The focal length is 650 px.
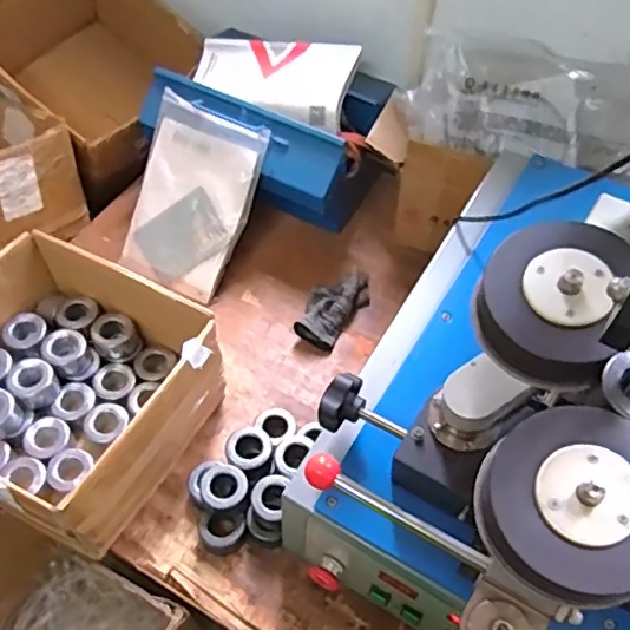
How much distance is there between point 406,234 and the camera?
42.59 inches

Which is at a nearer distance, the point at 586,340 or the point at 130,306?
the point at 586,340

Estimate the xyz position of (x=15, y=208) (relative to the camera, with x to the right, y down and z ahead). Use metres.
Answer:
(-0.473, -0.161, 1.061)

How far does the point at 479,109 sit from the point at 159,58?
0.823 m

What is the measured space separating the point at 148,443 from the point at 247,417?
7.53 inches

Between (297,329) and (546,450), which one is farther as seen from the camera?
(297,329)

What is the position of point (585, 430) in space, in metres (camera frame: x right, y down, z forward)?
(0.194, 0.084, 0.463)

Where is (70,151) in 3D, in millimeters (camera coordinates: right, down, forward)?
(-406, -262, 1125)

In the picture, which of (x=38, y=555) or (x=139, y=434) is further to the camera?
(x=38, y=555)

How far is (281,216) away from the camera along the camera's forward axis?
1159 mm

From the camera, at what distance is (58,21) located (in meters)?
1.370

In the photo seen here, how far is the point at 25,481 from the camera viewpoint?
86.3 centimetres

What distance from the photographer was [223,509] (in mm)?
807

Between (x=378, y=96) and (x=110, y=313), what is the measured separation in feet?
1.834

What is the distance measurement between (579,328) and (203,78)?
873 millimetres

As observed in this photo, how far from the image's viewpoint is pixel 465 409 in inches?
23.00

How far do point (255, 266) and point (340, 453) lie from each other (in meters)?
0.477

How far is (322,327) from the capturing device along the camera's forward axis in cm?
102.8

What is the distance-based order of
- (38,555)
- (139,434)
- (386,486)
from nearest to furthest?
1. (386,486)
2. (139,434)
3. (38,555)

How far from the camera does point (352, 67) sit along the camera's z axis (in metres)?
1.047

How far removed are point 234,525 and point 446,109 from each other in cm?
64.8

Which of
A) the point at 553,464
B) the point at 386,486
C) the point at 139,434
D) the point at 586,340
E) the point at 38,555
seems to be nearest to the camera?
the point at 553,464

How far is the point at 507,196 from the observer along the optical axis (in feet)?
2.802
